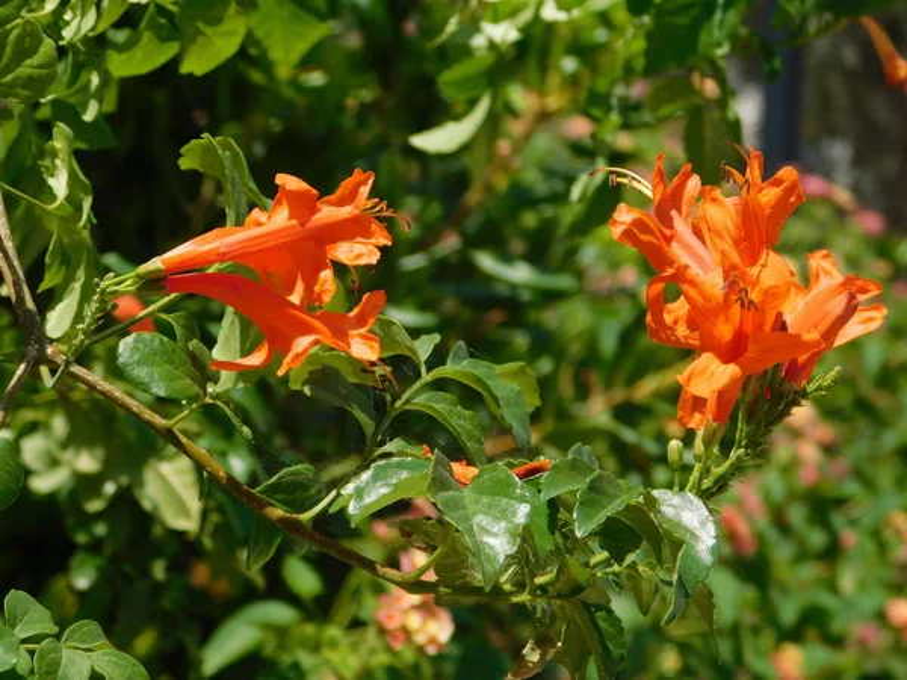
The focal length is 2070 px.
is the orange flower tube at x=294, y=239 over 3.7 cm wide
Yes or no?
No
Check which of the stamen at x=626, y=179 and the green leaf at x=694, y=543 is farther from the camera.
The stamen
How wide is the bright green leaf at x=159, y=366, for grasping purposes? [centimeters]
About 1.1 cm
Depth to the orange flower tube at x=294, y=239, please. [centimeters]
About 41.5 cm
